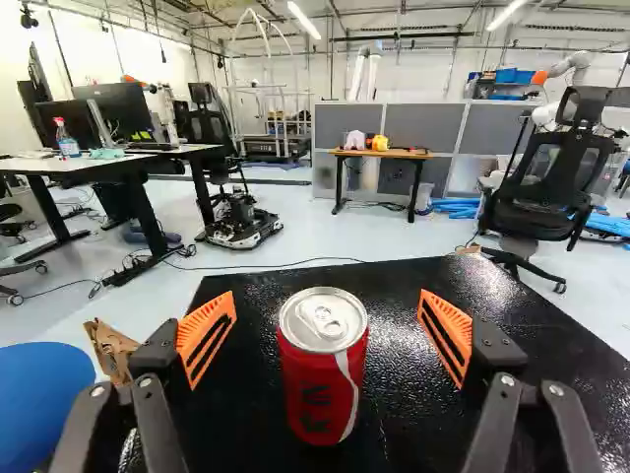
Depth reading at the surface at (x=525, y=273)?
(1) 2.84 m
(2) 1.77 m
(2) 1.77 m
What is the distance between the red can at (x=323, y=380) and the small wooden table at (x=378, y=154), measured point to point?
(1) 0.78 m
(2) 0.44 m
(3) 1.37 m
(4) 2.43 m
(4) 2.43 m
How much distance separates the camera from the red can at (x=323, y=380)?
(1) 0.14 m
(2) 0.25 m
(1) 0.14 m
